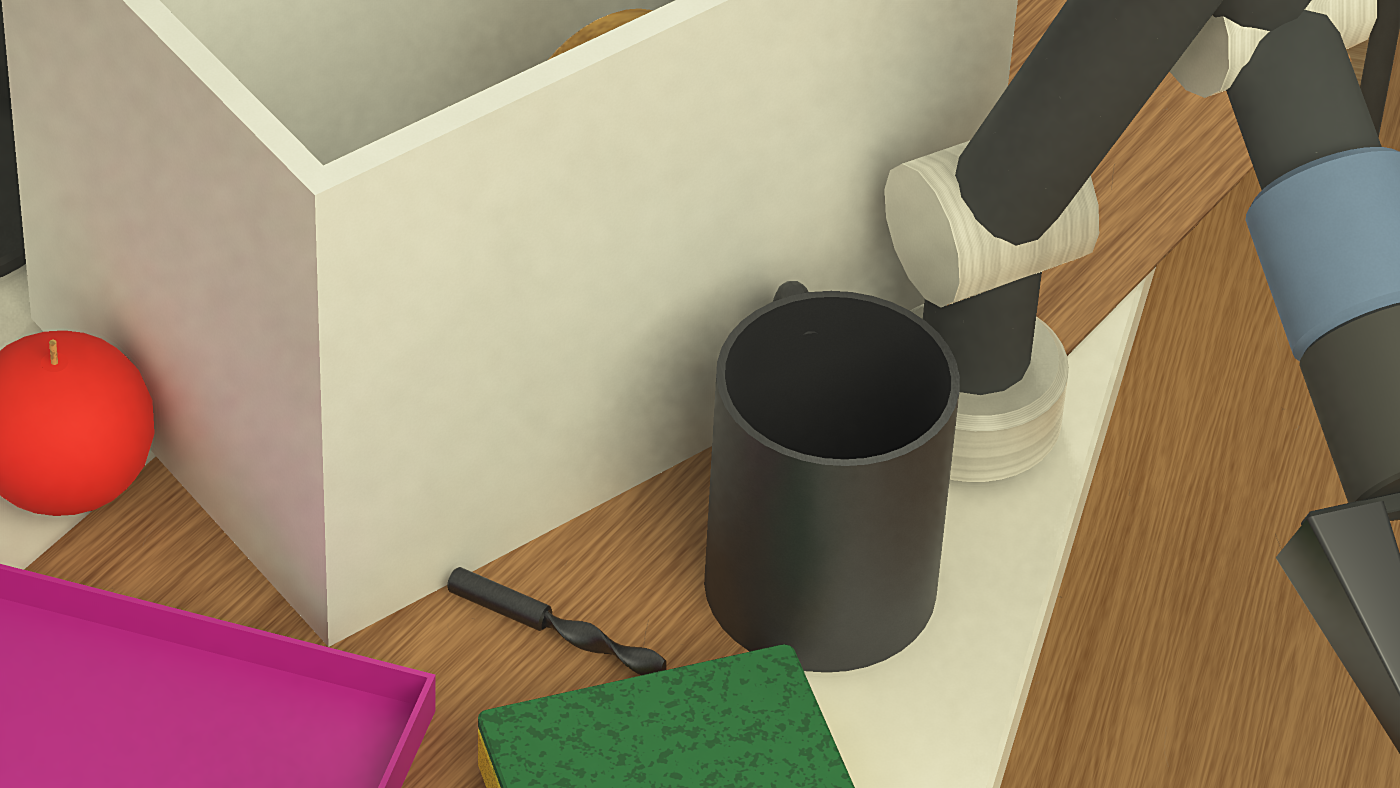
[request] Depth to the spot at (x=159, y=761), please.
Options: 84 centimetres | 160 centimetres
[reply] 160 centimetres
[request] How far off is the mug @ (x=825, y=520) from whoever took this picture?
Options: 158 centimetres | 87 centimetres
[reply] 158 centimetres
[request] distance from the mug @ (x=825, y=520) to the spot at (x=795, y=745)?
Options: 8 centimetres | 4 centimetres
[reply] 8 centimetres
[request] The spot at (x=328, y=14) — depth?
Options: 27 centimetres | 173 centimetres | 93 centimetres | 50 centimetres
[reply] 173 centimetres
[request] Need depth of the spot at (x=795, y=745) from the camera.
Options: 74 centimetres | 158 centimetres
[reply] 158 centimetres
[request] Is the spot at (x=725, y=442) more than 76 centimetres from where the picture was taken?
Options: Yes | No
[reply] Yes
[request] The spot at (x=855, y=398) — depth?
Options: 79 centimetres | 37 centimetres | 18 centimetres | 166 centimetres
[reply] 166 centimetres
[request] what is distance of the spot at (x=1034, y=176) to the camera
Options: 158 centimetres | 640 centimetres | 318 centimetres
[reply] 158 centimetres
